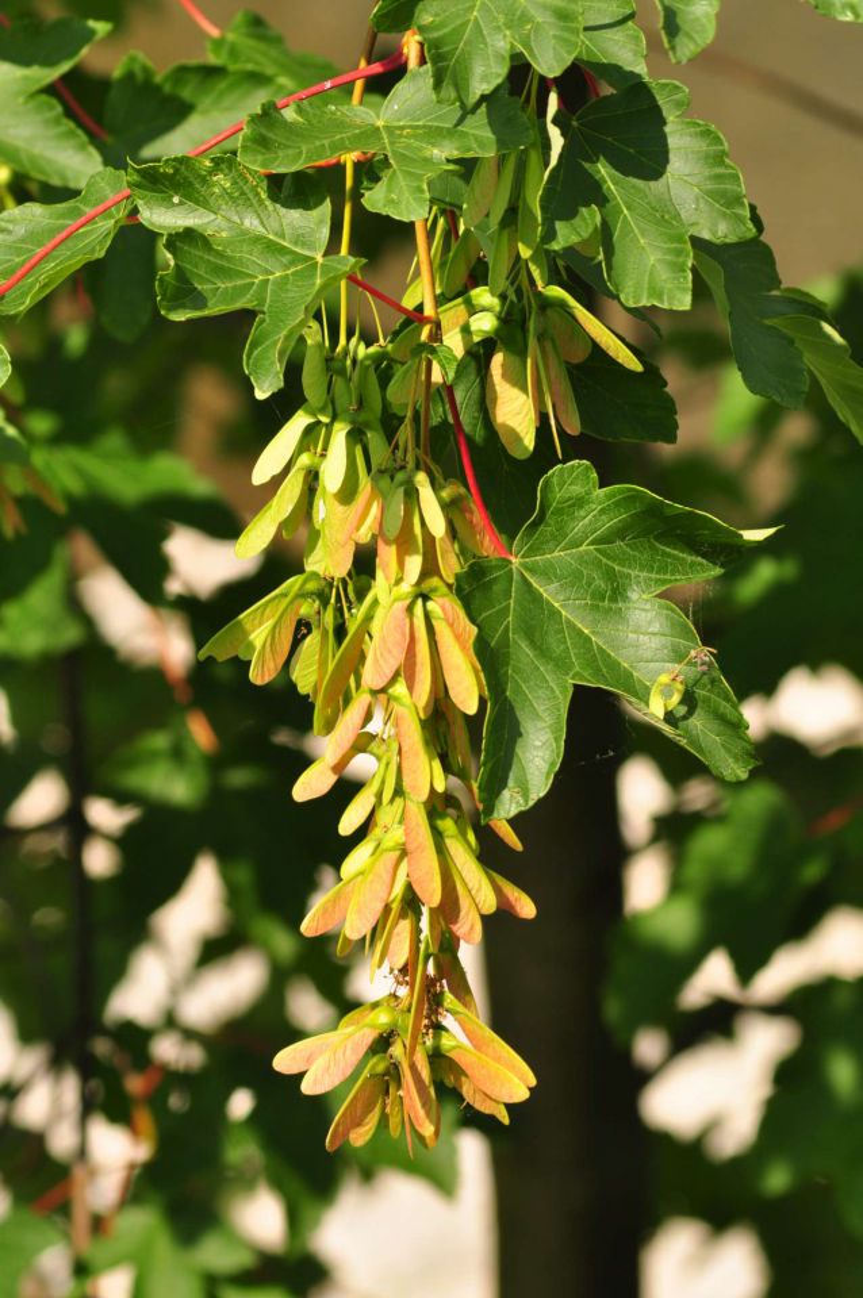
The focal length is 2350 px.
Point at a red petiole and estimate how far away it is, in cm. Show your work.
Pixel: (472, 473)
Opposite edges: (444, 384), (501, 557)
Span in the image = √((501 − 444)² + (557 − 384)²) = 182 px
Actual span ≈ 4.6 cm
Distance from the camera = focal length × actual span ÷ span in the image = 2350 × 4.6 ÷ 182 = 59.4 cm
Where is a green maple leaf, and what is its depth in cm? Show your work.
Pixel: (595, 629)
Opposite edges: (522, 810), (644, 491)
Span in the image = √((644 − 522)² + (810 − 491)²) = 342 px
Actual span ≈ 8.8 cm
Distance from the camera = focal length × actual span ÷ span in the image = 2350 × 8.8 ÷ 342 = 60.5 cm
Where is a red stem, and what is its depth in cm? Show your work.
Pixel: (310, 93)
Opposite edges: (188, 153), (405, 56)
Span in the image = √((405 − 188)² + (153 − 56)²) = 238 px
Actual span ≈ 6.2 cm
Distance from the camera = focal length × actual span ÷ span in the image = 2350 × 6.2 ÷ 238 = 61.2 cm
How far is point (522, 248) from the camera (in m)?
0.582
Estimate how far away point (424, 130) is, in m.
0.589
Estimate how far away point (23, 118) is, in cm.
75.4
